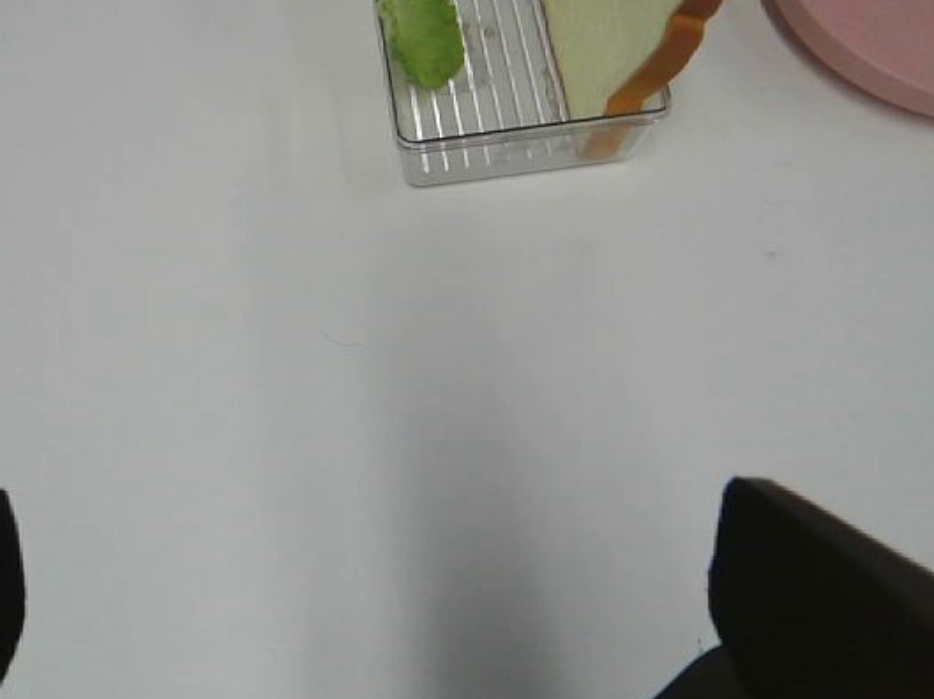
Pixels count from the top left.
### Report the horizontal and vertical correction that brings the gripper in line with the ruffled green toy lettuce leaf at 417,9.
0.033 m to the right, then 0.060 m up.

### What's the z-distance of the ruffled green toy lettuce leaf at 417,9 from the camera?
0.456 m.

